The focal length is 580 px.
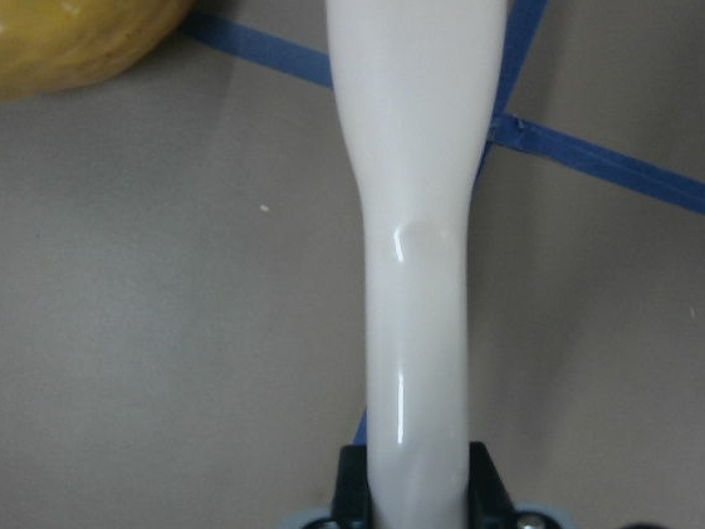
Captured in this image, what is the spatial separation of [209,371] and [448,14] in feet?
0.476

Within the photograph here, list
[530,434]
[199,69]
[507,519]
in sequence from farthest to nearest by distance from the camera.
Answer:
1. [530,434]
2. [199,69]
3. [507,519]

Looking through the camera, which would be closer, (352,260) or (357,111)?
(357,111)

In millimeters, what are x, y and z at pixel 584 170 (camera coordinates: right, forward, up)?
(78, 195, 32)

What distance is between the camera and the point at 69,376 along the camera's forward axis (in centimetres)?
21.2

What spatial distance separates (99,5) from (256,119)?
6.0cm

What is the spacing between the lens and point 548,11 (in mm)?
187

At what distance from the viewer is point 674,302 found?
203mm

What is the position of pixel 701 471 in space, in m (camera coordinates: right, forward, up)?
(0.132, 0.215, -0.078)

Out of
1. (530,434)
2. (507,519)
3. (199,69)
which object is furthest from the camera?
(530,434)

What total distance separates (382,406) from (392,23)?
0.270ft

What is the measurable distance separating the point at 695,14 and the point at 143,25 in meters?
0.170

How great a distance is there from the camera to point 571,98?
0.191m

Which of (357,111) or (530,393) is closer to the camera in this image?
(357,111)

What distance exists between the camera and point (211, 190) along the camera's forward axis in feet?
0.652

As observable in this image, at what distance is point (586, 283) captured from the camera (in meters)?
0.202

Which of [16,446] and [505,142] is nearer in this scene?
[505,142]

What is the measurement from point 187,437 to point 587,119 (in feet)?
0.590

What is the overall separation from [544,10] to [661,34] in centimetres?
3.9

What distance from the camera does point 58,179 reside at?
199 millimetres

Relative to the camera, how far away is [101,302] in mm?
207

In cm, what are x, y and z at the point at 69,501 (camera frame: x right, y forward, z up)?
(-10.7, 22.2, -9.0)

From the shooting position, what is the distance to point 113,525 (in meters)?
0.224
